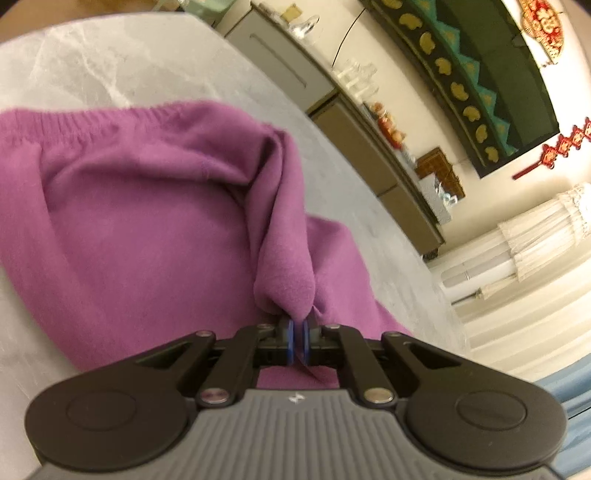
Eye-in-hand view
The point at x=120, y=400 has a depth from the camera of 0.05 metres.
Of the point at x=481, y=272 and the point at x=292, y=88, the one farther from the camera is the point at x=481, y=272.
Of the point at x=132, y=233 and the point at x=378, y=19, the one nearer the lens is the point at x=132, y=233.
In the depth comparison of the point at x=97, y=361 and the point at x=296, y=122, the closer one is the point at x=97, y=361.
